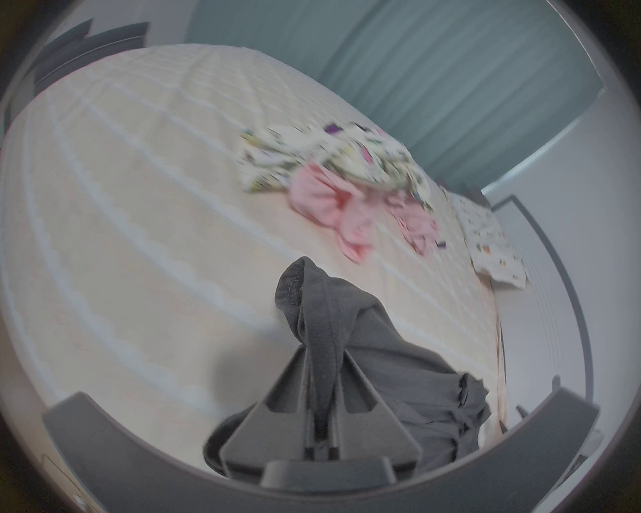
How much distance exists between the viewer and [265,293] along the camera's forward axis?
150 millimetres

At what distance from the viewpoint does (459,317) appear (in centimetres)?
35.2

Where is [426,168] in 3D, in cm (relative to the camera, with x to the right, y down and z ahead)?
(92.0, -75.7, 124.8)

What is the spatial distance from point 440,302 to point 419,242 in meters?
0.139

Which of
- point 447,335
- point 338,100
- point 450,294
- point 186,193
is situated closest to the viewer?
point 186,193

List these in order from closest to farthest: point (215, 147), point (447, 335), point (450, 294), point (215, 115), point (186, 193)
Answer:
1. point (186, 193)
2. point (215, 147)
3. point (215, 115)
4. point (447, 335)
5. point (450, 294)

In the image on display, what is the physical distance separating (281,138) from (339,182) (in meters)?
0.123

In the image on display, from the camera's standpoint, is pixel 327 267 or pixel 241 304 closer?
pixel 241 304

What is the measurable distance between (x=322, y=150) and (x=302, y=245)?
148 millimetres

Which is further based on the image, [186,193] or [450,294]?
[450,294]

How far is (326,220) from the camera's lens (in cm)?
21.2

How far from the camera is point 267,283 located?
15.5cm

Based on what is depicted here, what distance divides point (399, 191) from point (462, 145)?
4.573 feet

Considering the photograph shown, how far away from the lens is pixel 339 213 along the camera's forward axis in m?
0.212

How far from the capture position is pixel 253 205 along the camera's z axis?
18.2 centimetres

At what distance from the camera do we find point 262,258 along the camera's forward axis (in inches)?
6.43

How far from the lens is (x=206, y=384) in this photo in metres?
0.094

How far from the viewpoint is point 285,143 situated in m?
0.228

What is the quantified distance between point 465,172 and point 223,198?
70.98 inches

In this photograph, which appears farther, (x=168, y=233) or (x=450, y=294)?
(x=450, y=294)

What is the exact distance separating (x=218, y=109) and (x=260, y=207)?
23.3cm

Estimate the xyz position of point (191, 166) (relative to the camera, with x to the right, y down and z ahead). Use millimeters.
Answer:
(-148, -103, 157)

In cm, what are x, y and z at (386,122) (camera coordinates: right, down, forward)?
(51.1, -104.1, 108.0)
